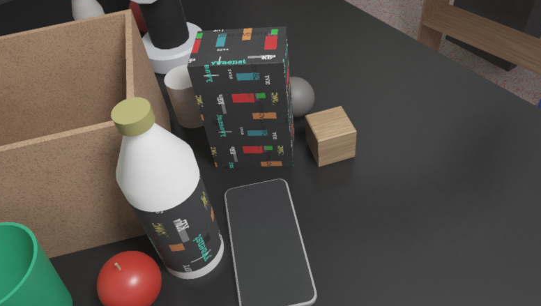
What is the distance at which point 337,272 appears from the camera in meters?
0.456

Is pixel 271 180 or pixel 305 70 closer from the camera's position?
pixel 271 180

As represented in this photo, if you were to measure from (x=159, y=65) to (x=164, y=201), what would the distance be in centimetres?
38.4

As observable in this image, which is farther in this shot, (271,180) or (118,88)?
(118,88)

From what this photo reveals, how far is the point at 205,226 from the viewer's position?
423mm

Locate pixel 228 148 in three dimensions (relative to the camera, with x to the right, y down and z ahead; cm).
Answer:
(-5.1, -0.5, 53.6)

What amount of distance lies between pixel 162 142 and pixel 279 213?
0.637 feet

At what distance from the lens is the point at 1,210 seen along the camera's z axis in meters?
0.428

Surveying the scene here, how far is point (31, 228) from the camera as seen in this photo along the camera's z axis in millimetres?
456

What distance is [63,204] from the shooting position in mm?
442

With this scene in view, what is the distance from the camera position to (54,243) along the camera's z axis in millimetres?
483

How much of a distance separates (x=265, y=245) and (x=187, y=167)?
0.152m

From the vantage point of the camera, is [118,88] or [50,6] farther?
[50,6]

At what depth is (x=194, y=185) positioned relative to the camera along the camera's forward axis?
384mm

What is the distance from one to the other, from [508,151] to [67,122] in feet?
1.890

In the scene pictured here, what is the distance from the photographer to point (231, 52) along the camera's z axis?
0.454m

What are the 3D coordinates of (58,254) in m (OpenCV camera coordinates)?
(-0.242, 0.116, 0.499)
